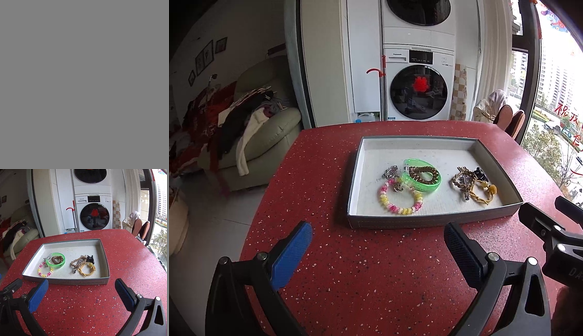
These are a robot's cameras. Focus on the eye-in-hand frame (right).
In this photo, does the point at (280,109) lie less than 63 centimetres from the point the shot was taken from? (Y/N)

N

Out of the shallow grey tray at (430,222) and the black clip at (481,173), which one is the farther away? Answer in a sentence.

Out of the shallow grey tray at (430,222) and the black clip at (481,173), the one further from the camera is the black clip.

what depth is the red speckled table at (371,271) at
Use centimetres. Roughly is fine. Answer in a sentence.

The red speckled table at (371,271) has a depth from the camera of 17 centimetres.

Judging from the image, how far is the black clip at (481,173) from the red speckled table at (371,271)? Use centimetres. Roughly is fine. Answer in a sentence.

Taking depth into account, the black clip at (481,173) and the red speckled table at (371,271) are 26 centimetres apart.

